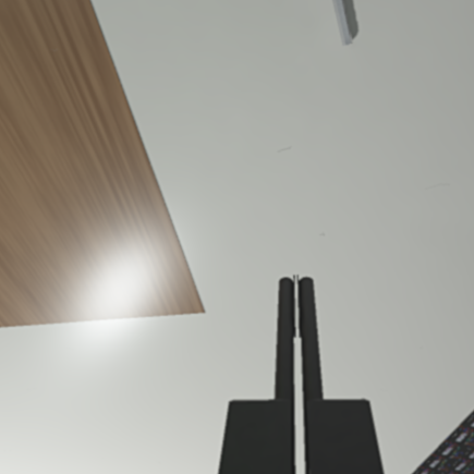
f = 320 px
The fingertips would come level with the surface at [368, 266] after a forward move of 13.1cm.
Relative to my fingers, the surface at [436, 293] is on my right.
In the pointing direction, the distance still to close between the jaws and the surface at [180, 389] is 12.6cm.
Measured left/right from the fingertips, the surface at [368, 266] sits 7.1cm right.
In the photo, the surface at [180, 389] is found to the left of the gripper.
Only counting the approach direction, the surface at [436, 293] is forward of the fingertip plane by 12.9cm.
